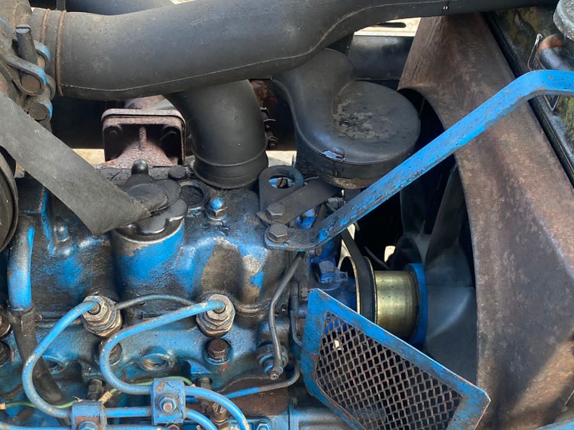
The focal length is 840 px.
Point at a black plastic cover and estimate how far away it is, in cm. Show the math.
Pixel: (346, 122)
Edges: (288, 71), (396, 165)
Size in pixels = sqrt((396 - 288)**2 + (165 - 71)**2) = 143 px
Actual size ~ 14.7 cm
Depth = focal length * actual size / size in pixels = 840 * 14.7 / 143 = 86.3 cm
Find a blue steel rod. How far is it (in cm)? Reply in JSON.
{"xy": [475, 130], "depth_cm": 73.8}
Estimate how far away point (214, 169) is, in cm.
88.7
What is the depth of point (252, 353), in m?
0.94
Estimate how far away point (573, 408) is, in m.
0.76
